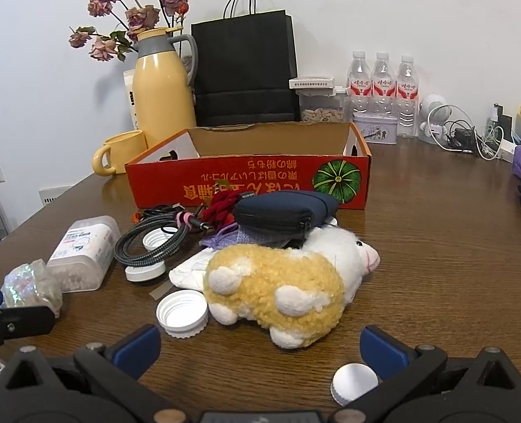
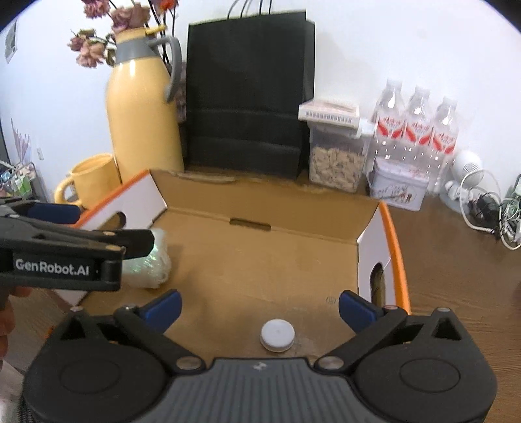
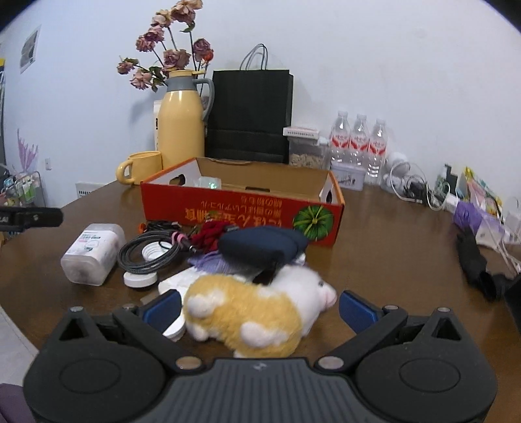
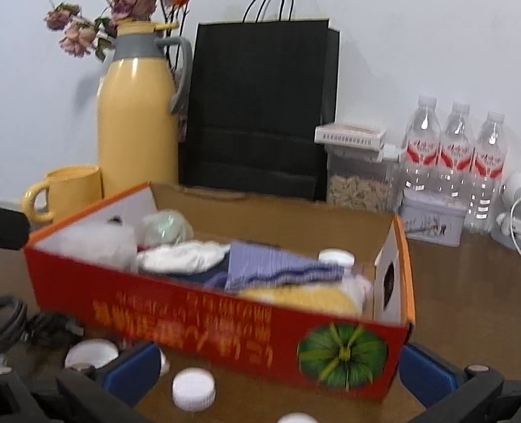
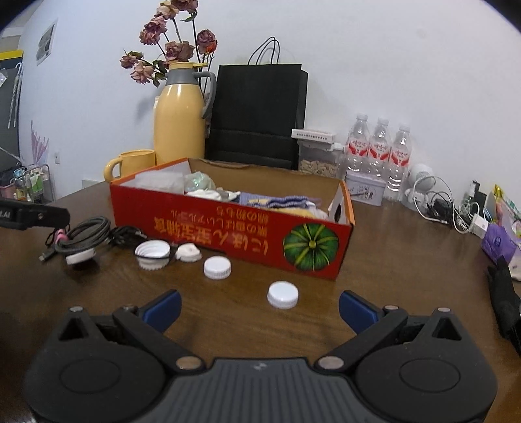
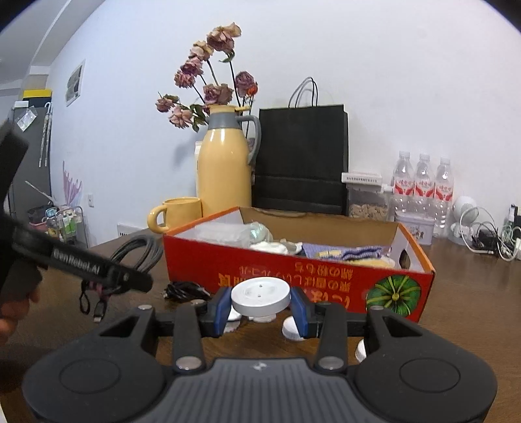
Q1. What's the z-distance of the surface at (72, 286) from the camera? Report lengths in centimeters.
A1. The camera is 28.5 cm from the surface at (72, 286).

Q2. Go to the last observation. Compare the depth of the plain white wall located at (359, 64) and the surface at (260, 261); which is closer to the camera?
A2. The surface at (260, 261).

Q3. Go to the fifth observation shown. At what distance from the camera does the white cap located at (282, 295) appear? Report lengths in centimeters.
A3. Roughly 22.2 cm.

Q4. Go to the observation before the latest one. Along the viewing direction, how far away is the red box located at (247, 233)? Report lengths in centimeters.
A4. 26.3 cm.

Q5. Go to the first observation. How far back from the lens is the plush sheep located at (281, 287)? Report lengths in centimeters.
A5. The depth is 17.7 cm.

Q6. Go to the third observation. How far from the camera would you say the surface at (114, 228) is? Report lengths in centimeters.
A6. Around 28.0 cm.

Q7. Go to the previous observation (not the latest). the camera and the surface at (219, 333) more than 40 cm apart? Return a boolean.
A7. False

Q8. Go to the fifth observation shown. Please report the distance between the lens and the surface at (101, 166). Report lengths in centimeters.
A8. The camera is 101.1 cm from the surface at (101, 166).

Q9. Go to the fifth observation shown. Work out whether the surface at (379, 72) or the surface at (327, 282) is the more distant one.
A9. It's the surface at (379, 72).

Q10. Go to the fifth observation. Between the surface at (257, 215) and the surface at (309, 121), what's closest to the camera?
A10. That's the surface at (257, 215).

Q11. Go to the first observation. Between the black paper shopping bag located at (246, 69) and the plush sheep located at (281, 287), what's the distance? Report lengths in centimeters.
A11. That's roughly 65.3 cm.

